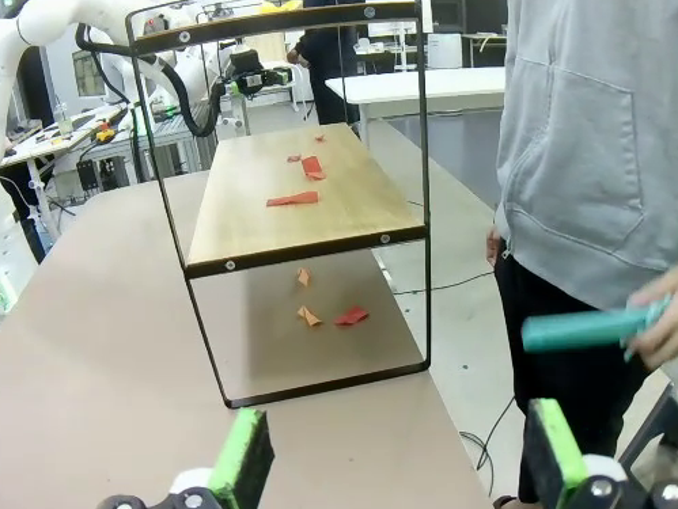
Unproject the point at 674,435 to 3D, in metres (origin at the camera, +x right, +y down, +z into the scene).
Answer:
(0.773, 0.418, 0.891)

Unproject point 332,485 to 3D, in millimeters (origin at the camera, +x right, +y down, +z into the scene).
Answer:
(-7, 189, 372)

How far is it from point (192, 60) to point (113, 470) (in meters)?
0.94

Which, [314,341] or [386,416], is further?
[314,341]

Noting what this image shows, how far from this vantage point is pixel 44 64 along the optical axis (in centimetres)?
495.0

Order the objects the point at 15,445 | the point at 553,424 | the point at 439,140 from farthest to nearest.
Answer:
the point at 439,140, the point at 15,445, the point at 553,424

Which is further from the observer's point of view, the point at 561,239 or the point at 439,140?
the point at 439,140

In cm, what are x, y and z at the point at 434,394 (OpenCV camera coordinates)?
(9.0, 13.4, 45.1)

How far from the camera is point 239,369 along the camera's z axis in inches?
20.20

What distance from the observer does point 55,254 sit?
2.780 ft

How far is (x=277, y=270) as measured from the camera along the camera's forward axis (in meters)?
0.70

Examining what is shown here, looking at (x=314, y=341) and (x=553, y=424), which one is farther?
(x=314, y=341)

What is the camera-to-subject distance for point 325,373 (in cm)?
49.4

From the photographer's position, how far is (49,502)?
1.187 ft

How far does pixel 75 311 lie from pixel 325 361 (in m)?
0.41

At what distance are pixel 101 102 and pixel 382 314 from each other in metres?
3.54

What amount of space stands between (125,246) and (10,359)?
0.32 meters

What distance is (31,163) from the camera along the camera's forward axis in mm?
2216

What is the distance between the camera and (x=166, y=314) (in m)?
0.63

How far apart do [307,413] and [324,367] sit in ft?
0.22

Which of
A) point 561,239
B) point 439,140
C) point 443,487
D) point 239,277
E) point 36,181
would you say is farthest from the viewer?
point 439,140

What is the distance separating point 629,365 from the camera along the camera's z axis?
562 millimetres

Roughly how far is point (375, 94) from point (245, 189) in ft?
4.67
